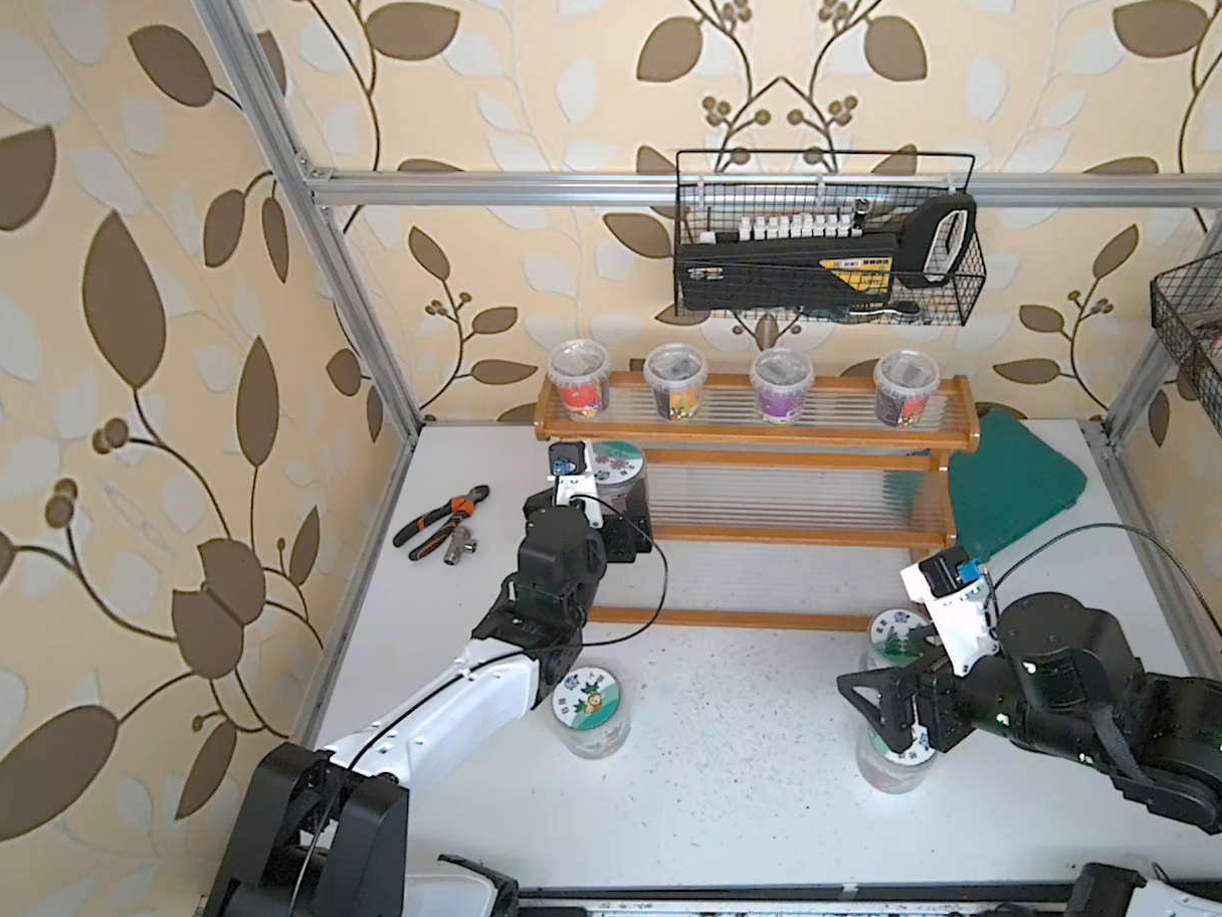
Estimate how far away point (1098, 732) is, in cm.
46.0
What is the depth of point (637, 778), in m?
0.87
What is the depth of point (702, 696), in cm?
93.4
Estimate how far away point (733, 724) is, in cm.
90.9
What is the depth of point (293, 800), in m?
0.46
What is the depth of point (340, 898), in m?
0.42
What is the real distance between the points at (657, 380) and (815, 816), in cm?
52.2
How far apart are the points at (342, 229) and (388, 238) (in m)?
0.06
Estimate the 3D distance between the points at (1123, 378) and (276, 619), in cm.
127.5
